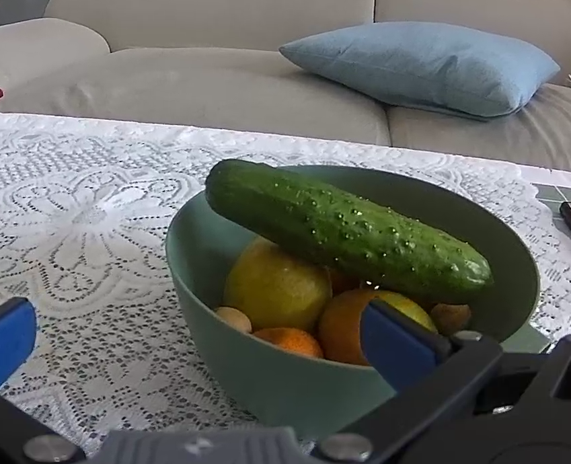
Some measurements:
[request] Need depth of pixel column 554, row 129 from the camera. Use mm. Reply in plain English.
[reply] 759 mm or so.
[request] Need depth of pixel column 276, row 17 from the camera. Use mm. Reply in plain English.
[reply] 1273 mm or so.
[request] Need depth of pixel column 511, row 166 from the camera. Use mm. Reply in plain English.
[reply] 621 mm or so.
